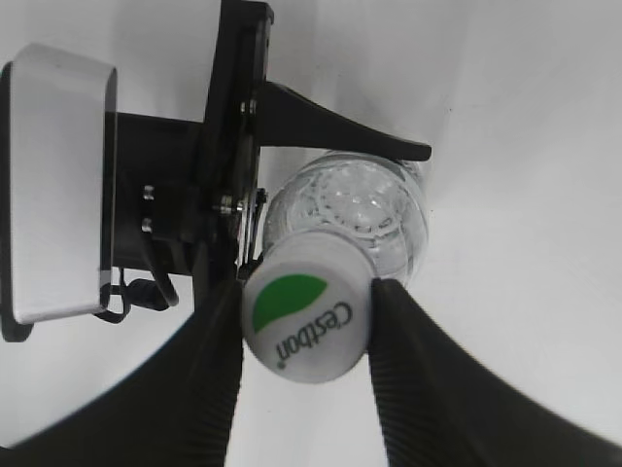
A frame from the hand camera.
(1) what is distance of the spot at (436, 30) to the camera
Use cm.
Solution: 24.5 centimeters
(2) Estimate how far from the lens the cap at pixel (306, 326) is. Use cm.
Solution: 10.4 centimeters
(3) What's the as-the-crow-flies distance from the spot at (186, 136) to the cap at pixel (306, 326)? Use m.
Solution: 0.104 meters
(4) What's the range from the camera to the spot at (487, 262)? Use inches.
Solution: 10.6 inches
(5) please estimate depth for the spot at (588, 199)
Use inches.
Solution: 9.7 inches
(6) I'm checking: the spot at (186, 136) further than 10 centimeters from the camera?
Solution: Yep
